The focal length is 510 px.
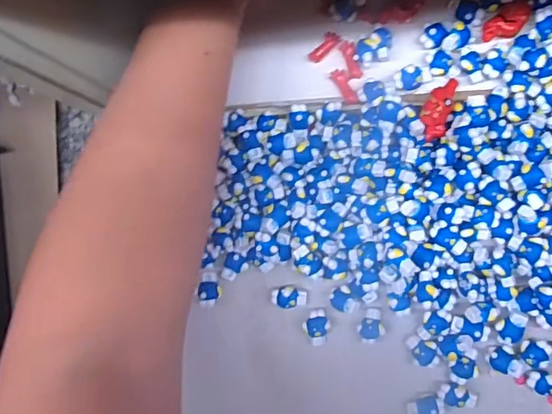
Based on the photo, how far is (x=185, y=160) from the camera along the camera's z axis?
257 millimetres

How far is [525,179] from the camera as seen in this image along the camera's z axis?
0.280 m

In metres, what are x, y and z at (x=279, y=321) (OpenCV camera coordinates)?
(0.004, 0.074, 0.327)

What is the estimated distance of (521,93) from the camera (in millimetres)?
276

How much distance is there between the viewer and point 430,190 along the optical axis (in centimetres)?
28.9

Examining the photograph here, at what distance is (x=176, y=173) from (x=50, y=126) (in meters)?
0.159

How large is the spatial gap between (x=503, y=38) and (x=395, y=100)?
73 mm

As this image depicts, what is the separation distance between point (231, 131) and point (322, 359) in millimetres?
155

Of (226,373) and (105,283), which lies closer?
(105,283)

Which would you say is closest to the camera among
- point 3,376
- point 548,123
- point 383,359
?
point 3,376

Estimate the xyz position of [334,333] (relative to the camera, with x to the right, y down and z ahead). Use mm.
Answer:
(38, 80, 318)

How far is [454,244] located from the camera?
286mm

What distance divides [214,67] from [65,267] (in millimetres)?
117

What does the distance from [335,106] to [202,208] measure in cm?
10.4

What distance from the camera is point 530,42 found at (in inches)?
10.89

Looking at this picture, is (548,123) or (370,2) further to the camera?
(370,2)

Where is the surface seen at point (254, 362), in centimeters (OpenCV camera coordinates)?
(-1.3, 10.0, 32.7)

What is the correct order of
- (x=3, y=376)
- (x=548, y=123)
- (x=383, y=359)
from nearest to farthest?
(x=3, y=376) < (x=548, y=123) < (x=383, y=359)

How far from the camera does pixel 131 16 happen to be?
11.39 inches

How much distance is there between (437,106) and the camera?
284 mm

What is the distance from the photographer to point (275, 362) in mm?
325

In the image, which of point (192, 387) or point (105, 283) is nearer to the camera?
point (105, 283)

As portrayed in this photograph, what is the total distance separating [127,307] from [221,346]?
110mm
